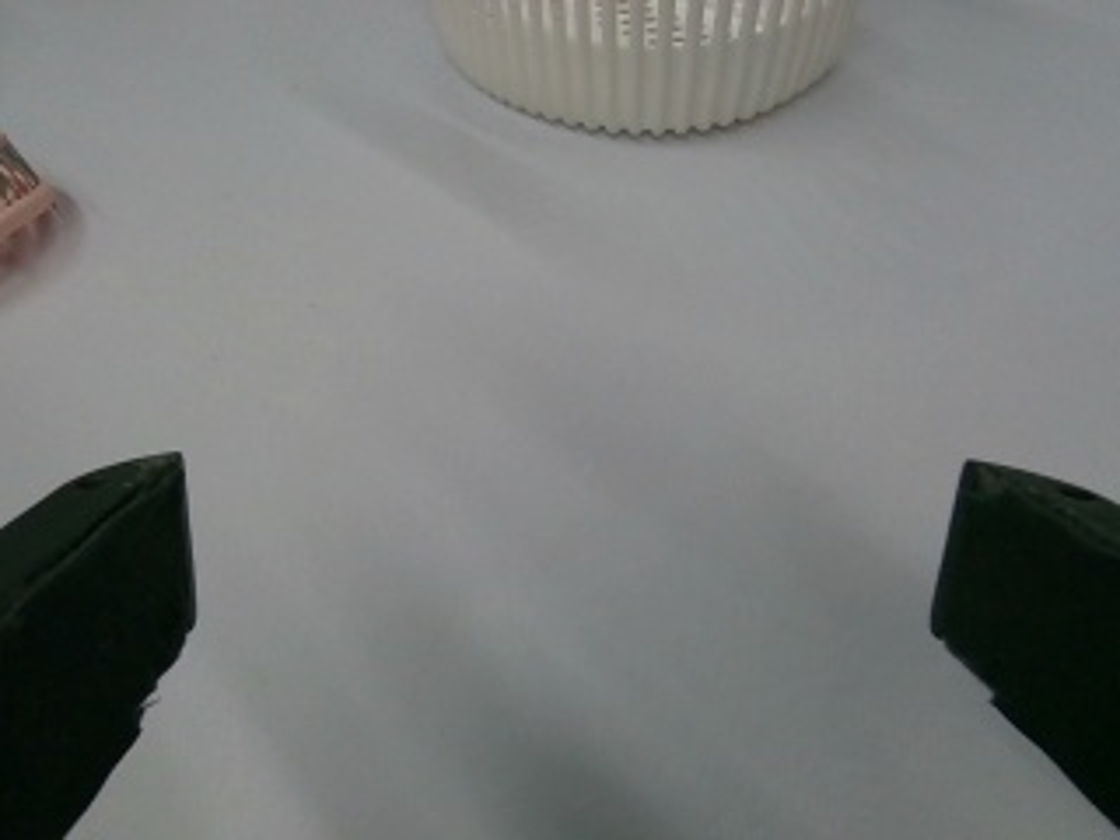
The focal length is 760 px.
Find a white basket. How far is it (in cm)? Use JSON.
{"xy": [617, 64], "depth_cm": 22.5}
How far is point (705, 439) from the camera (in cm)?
17.6
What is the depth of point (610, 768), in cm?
13.7
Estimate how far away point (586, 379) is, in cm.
19.0
